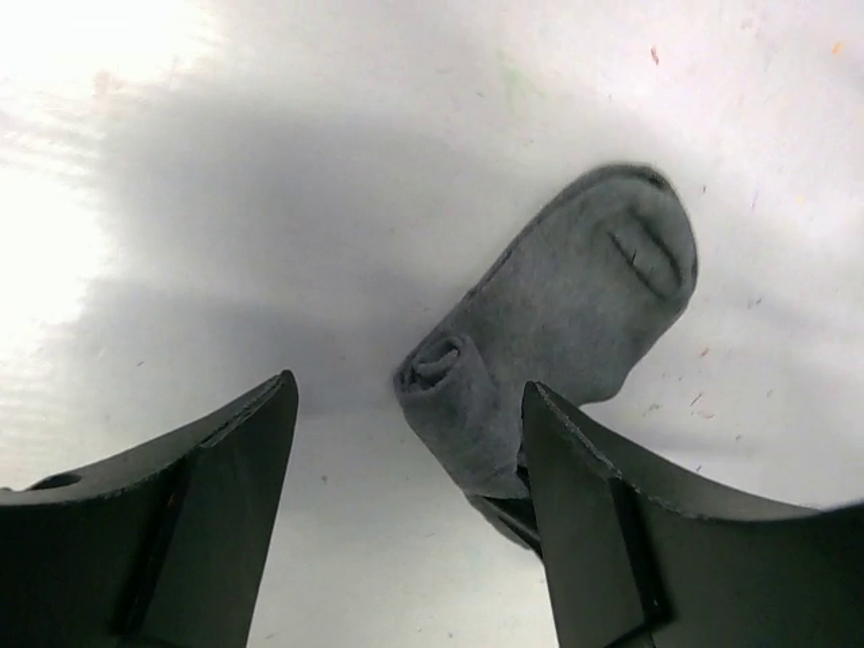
Fingertips: closer than 10 inches to the grey sock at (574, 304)? Return JSON. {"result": true}
